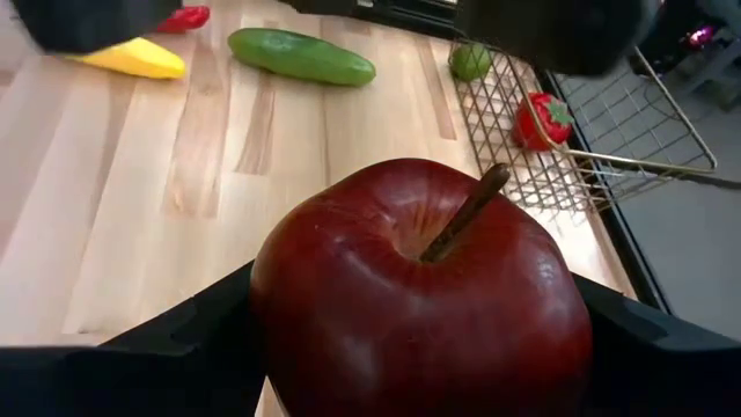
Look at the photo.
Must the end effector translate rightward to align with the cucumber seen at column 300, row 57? no
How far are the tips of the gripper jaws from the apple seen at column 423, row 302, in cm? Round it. 5 cm
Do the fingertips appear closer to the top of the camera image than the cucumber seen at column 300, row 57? no
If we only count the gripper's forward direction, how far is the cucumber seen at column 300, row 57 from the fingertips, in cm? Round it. 34 cm
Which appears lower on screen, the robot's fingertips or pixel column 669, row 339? pixel column 669, row 339
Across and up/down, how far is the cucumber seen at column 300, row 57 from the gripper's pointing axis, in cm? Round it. left: 9 cm, then up: 6 cm
